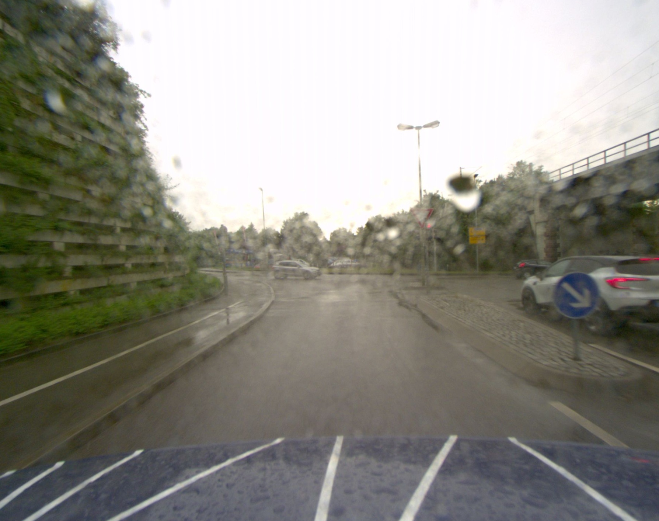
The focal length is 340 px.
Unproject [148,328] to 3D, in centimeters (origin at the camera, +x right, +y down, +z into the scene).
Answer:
(-459, 176, 873)

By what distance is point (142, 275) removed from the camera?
11.1 meters

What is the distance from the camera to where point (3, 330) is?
246 inches

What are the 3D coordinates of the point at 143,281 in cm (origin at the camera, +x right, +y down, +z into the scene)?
(-603, 71, 1117)

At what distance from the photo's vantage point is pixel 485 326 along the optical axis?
7.39 m

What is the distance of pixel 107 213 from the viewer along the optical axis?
1060 cm

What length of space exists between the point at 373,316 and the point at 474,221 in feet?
108

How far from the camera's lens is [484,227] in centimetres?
3784

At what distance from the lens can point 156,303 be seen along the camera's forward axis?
34.8 ft

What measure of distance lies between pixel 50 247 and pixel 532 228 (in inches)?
1630

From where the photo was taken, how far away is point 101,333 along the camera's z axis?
26.0ft

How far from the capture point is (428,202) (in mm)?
41634

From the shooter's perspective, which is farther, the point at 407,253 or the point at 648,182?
the point at 407,253

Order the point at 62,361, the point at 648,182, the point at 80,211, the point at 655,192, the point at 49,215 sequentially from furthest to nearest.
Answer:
the point at 655,192 → the point at 648,182 → the point at 80,211 → the point at 49,215 → the point at 62,361

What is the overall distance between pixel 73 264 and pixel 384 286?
15607mm

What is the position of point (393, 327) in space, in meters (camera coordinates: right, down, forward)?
(1.66, 1.71, 8.42)

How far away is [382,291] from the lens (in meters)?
17.4

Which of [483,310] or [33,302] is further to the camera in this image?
[483,310]

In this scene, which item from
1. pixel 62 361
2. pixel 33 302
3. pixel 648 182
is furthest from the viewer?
pixel 648 182

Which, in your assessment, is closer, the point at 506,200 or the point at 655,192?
the point at 655,192

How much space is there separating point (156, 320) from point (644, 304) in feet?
35.8

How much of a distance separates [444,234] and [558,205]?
37.8ft

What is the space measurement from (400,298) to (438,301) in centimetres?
226
